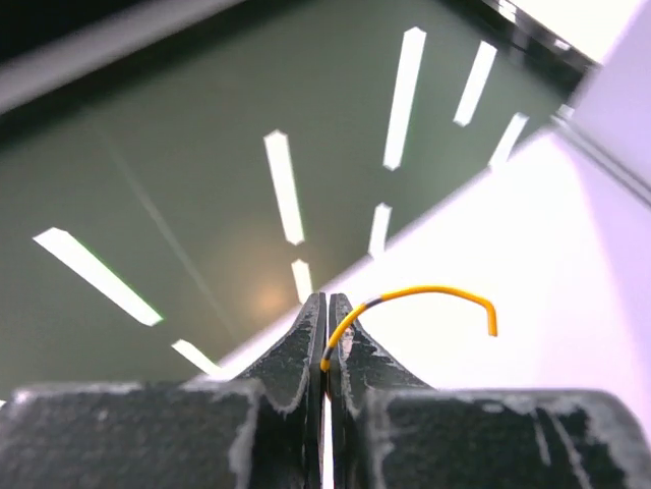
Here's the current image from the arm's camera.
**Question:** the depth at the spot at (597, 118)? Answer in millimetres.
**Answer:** 832 millimetres

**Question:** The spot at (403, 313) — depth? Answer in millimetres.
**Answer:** 773 millimetres

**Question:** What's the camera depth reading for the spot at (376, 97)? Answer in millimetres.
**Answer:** 1151 millimetres

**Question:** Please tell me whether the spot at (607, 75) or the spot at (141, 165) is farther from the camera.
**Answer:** the spot at (141, 165)

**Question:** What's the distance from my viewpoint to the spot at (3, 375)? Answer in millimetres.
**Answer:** 852 millimetres

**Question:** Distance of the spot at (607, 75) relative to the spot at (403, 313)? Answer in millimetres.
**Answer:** 560 millimetres

